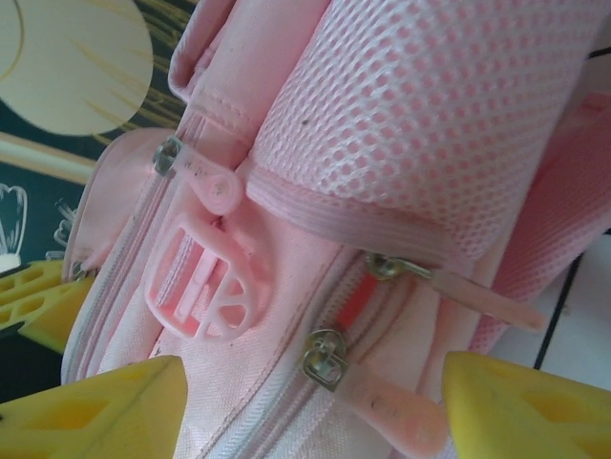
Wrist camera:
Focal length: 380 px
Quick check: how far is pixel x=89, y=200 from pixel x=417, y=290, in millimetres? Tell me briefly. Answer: Best guess: 159mm.
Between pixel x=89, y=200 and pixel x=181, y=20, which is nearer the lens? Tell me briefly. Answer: Pixel x=89, y=200 is nearer the lens.
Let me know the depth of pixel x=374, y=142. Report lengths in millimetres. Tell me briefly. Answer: I'd say 95mm.
